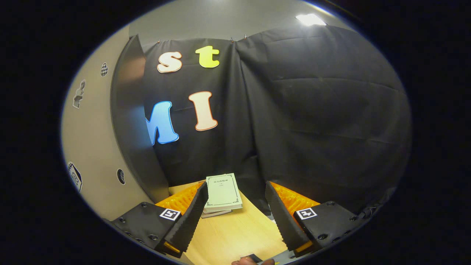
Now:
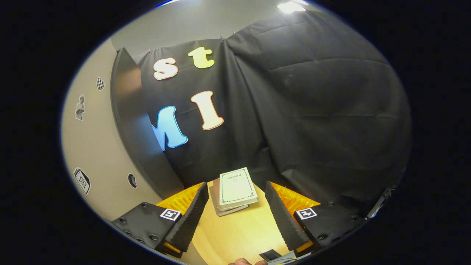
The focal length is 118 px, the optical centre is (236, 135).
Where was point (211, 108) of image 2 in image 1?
[207, 110]
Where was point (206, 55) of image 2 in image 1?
[213, 55]
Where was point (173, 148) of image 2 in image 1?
[162, 144]
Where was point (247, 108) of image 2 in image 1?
[242, 114]
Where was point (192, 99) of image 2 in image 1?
[190, 97]
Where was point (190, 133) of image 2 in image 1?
[182, 131]
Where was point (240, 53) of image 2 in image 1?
[247, 58]
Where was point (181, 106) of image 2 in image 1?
[178, 103]
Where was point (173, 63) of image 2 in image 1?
[179, 58]
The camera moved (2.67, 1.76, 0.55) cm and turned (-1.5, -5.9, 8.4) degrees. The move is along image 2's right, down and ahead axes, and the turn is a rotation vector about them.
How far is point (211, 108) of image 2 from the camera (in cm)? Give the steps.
Same point in image 1: (207, 110)
Lens distortion: too large to triangulate
Depth by eye: about 82.2 cm
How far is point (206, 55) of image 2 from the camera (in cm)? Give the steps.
Same point in image 1: (213, 55)
Lens distortion: too large to triangulate
Depth by eye: about 78.2 cm
